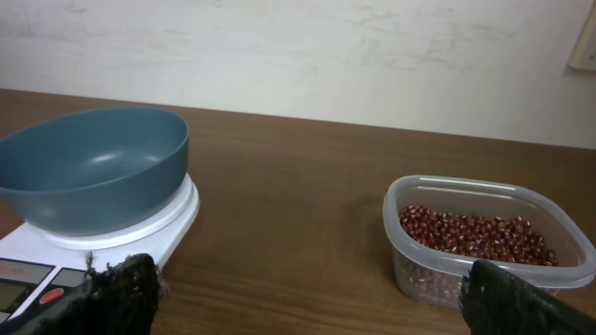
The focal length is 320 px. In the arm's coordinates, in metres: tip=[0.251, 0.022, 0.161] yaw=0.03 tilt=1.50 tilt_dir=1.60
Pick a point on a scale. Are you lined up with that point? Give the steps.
Scale: pixel (42, 256)
Spot straight below the gripper: below the image
Offset right in the image ~ -0.235 m
Offset up in the image ~ 0.135 m
Image right, in the arm's axes = (cos(yaw), sin(yaw)) = (cos(0.03), sin(0.03)) = (1.000, 0.030)
Image up, in the arm's axes = (-sin(yaw), cos(yaw)) = (-0.030, 1.000)
Move = offset right * image right + offset up * image up = -0.235 * (1.000, 0.030) + 0.135 * (-0.030, 1.000) = (-0.239, 0.128) m
Goal = tip + move = (0.251, 0.022) + (-0.239, 0.128) = (0.012, 0.150) m
Length of the move = sqrt((-0.239)**2 + 0.128**2) = 0.271 m
Lined up (within 0.02 m)? 0.271 >= 0.02, so no
